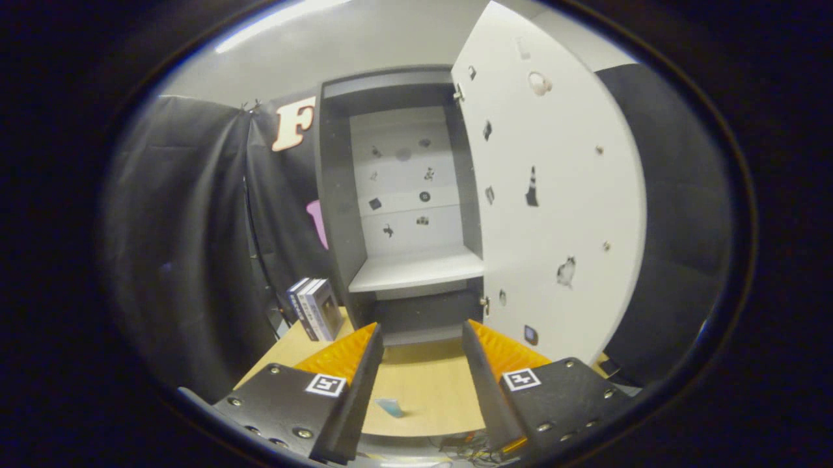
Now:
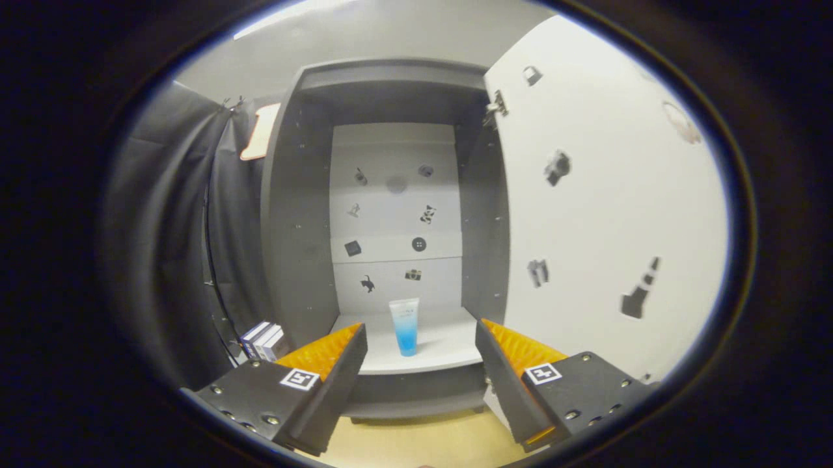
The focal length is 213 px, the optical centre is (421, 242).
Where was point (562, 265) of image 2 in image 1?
[497, 186]
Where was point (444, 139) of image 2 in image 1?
[436, 117]
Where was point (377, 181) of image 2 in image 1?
[389, 153]
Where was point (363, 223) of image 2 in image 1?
[381, 184]
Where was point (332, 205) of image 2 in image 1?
[356, 174]
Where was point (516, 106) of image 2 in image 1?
[467, 94]
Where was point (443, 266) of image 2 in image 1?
[445, 212]
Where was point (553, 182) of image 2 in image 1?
[487, 138]
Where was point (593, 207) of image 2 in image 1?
[503, 147]
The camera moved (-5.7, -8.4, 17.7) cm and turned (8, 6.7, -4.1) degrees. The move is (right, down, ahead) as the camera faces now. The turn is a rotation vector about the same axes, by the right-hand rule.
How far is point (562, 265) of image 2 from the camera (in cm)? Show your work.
Match in image 1: (497, 186)
Lens distortion: too large to triangulate
Depth by eye ≈ 19.8 cm
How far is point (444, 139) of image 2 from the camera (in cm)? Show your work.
Match in image 1: (436, 117)
Lens distortion: too large to triangulate
Depth by eye ≈ 55.0 cm
